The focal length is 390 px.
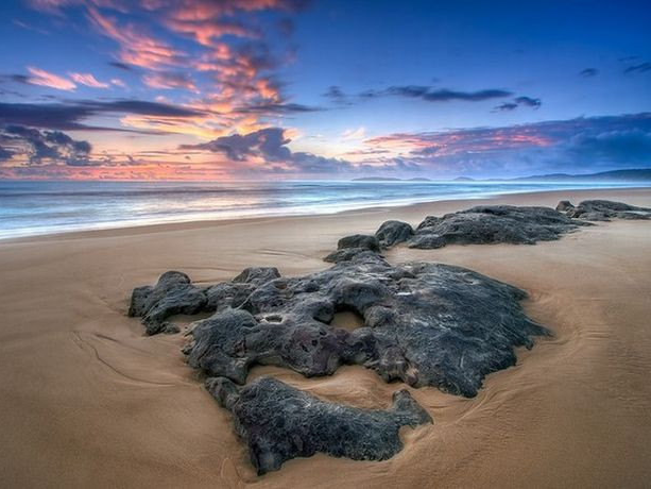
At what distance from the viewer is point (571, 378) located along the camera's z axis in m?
3.19

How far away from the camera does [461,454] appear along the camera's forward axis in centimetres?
247

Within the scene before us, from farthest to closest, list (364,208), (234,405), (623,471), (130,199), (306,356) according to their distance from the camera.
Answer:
1. (130,199)
2. (364,208)
3. (306,356)
4. (234,405)
5. (623,471)

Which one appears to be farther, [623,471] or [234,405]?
[234,405]

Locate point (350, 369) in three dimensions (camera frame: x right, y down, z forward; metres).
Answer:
(0.22, 1.10, 3.47)

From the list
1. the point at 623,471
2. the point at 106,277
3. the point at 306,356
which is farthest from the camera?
the point at 106,277

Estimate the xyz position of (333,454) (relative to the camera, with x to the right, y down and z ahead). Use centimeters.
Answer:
(5, 132, 248)

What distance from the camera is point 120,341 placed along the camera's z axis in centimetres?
428

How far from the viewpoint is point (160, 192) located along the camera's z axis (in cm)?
4684

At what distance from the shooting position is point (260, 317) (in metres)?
4.08

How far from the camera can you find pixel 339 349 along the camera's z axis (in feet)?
11.9

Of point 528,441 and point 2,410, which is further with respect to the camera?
point 2,410

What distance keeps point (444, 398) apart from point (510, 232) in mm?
6222

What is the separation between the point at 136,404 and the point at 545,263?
622 centimetres

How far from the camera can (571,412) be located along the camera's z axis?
111 inches

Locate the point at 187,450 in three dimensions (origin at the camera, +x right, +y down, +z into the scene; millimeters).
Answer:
(-926, 1379, 2646)

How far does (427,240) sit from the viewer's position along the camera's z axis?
325 inches

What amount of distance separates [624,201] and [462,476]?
1041 inches

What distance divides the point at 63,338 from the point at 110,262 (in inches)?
148

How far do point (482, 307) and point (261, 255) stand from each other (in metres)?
5.04

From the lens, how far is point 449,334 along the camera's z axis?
3.56 m

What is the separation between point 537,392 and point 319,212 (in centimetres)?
1855

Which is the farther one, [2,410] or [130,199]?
[130,199]
